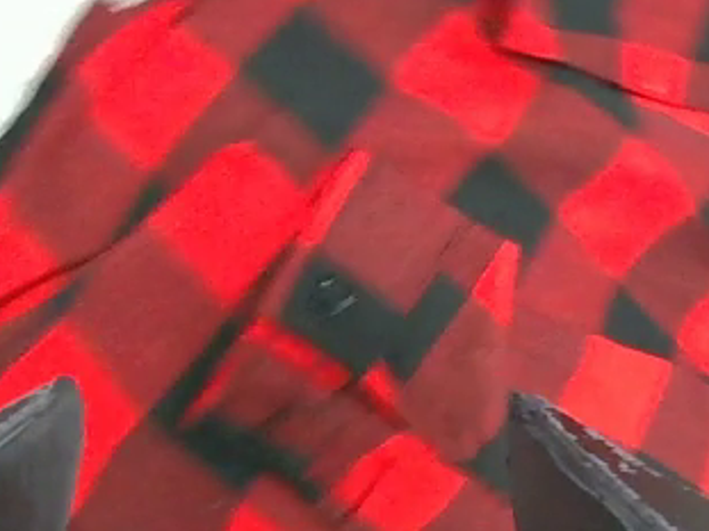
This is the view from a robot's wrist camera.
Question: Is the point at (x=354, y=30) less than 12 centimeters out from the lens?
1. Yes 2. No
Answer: 2

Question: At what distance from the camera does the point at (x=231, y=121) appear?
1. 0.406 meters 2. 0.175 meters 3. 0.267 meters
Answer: 3

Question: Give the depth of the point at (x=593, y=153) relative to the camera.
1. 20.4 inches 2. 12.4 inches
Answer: 2

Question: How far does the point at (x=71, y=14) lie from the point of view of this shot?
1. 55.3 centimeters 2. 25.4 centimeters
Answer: 2

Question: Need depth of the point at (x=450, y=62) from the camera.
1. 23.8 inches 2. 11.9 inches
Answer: 2

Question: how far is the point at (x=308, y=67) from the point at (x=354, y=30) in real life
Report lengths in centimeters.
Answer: 2.2 centimeters

